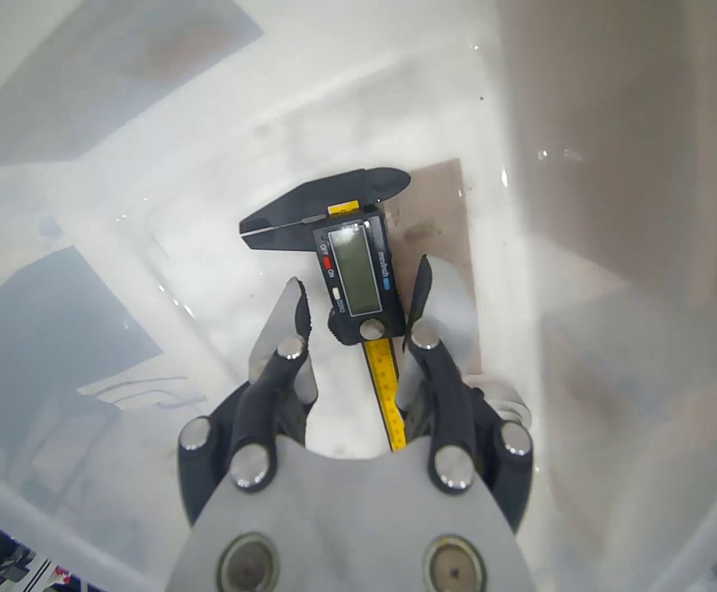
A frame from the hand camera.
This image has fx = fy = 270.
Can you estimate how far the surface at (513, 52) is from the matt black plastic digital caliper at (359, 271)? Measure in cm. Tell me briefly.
approx 9.5cm
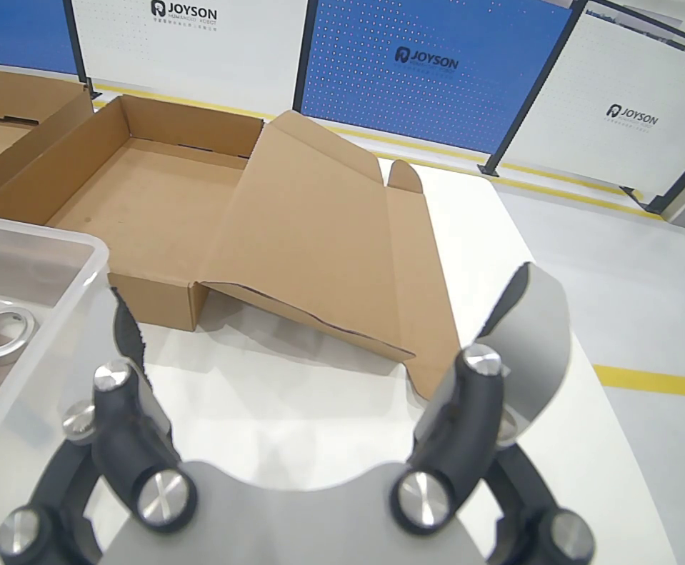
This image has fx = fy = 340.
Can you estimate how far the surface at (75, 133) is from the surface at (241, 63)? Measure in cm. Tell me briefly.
approx 214.8cm
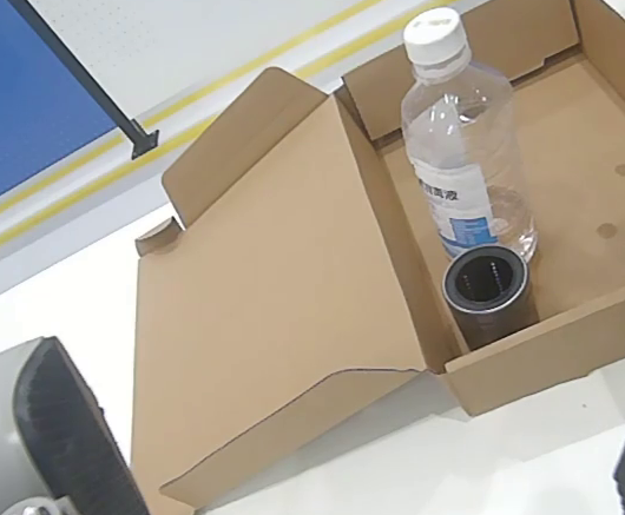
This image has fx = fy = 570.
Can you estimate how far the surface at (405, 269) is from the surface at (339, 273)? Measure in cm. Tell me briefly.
approx 4.6cm
